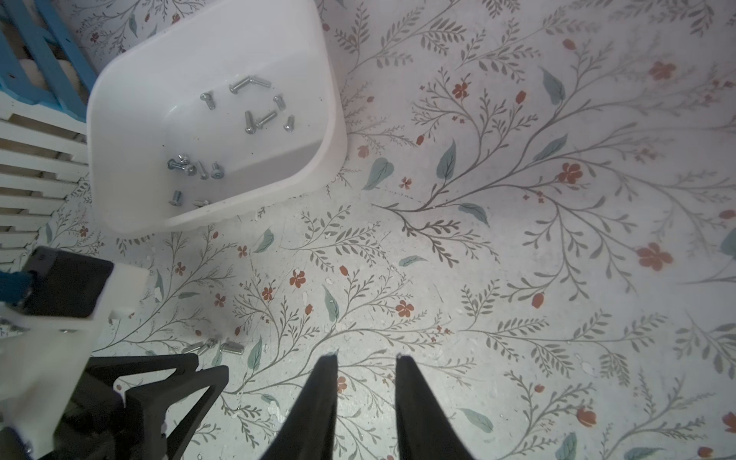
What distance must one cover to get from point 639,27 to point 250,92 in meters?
0.34

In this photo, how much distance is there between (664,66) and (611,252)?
0.436 feet

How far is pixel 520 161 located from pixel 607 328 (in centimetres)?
13.0

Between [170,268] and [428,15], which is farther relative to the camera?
[170,268]

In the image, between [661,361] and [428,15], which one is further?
[428,15]

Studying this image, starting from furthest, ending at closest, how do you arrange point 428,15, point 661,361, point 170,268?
point 170,268 → point 428,15 → point 661,361

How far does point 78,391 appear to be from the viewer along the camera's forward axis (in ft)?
0.51

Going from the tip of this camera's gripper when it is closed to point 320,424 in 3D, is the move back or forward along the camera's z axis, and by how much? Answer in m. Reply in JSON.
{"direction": "back", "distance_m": 0.028}

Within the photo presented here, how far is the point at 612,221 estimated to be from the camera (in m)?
0.19

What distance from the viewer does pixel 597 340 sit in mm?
187

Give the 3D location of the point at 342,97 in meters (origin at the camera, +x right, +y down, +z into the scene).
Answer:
(-0.022, -0.116, 0.253)

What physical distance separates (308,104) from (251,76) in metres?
0.07

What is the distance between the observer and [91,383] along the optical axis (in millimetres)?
161

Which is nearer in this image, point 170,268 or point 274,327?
point 274,327

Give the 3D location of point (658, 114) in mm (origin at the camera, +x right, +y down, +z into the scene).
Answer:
(215, -75, 187)

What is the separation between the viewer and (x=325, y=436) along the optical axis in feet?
0.25

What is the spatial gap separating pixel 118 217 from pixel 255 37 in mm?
206

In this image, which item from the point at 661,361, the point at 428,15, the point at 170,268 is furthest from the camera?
the point at 170,268

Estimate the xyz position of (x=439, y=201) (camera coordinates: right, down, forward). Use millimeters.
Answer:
(65, -19, 223)

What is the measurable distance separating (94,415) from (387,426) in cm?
19.7

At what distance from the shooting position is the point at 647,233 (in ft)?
0.60

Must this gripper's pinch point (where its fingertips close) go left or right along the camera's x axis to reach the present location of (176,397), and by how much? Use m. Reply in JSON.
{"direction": "left", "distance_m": 0.130}

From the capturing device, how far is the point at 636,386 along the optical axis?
0.18m

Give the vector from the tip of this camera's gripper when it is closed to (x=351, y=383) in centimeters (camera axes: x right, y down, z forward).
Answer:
(-1.3, 8.2, 13.7)

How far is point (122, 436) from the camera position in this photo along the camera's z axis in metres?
0.14

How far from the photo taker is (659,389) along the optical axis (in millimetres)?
177

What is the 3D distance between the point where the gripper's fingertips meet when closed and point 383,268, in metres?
0.14
